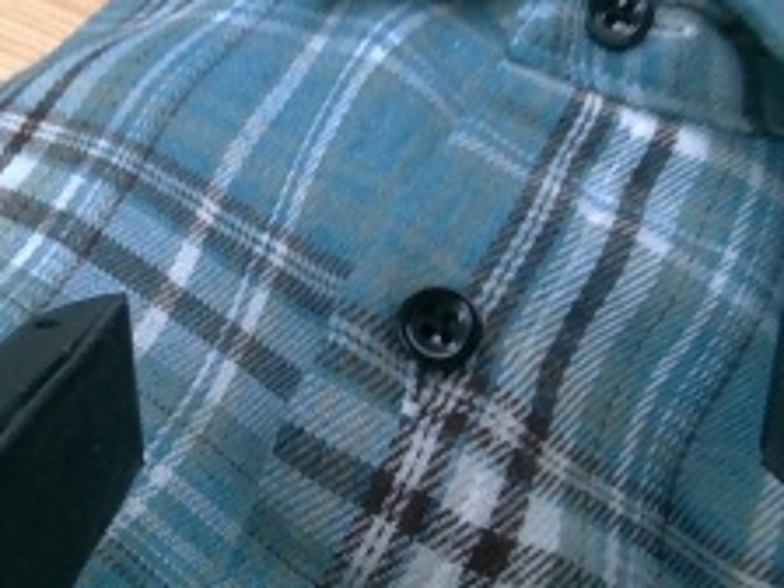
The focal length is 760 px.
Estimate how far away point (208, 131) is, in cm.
12.9
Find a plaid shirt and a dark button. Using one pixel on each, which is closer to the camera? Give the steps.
Plaid shirt: at (334, 127), depth ≈ 12.1 cm
Dark button: at (435, 316), depth ≈ 9.8 cm
Comparison: 9.8 < 12.1
Answer: dark button
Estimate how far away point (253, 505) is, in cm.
9.9
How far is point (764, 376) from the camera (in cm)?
11.6
